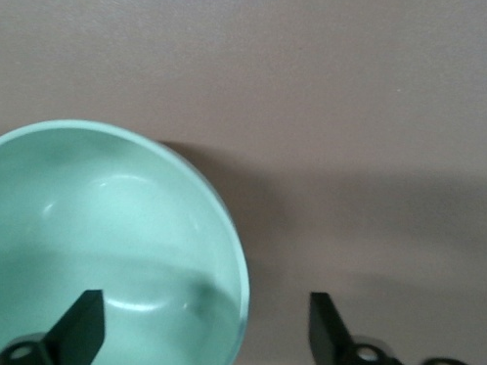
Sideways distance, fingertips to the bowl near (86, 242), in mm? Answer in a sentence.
Laterally, the bowl near (86, 242) lies away from the gripper tips by 68 mm left.
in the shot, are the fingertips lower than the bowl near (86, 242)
Yes.
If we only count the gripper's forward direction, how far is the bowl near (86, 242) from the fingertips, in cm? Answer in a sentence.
The fingertips would draw even with the bowl near (86, 242) after a forward move of 4.0 cm.
